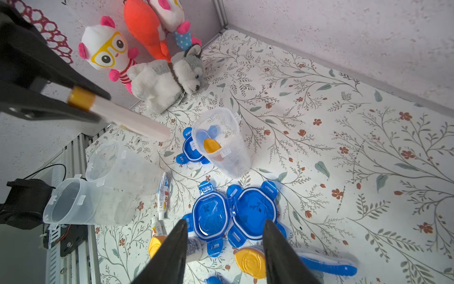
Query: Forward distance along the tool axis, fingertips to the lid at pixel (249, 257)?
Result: Roughly 0.042 metres.
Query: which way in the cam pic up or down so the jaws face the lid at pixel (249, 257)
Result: Down.
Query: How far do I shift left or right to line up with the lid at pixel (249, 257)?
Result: Right 0.027 metres.
